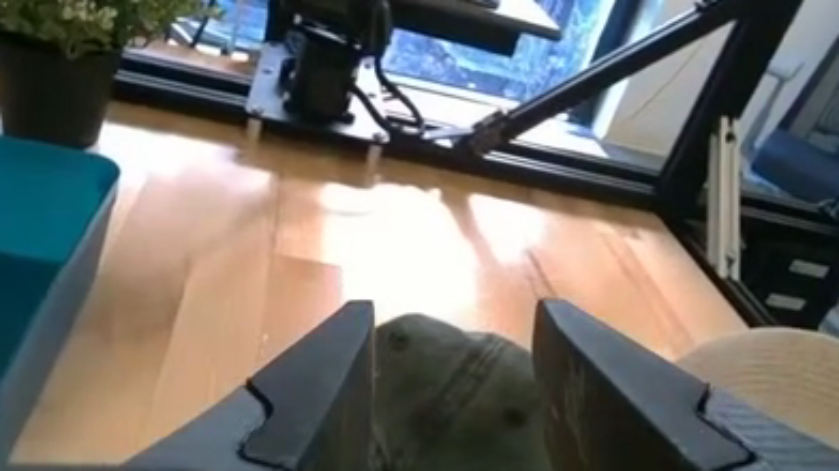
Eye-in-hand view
**Question:** Distance the end effector must still advance to draw level with the green cap at (x=441, y=431)?
**Answer:** Approx. 6.3 in.

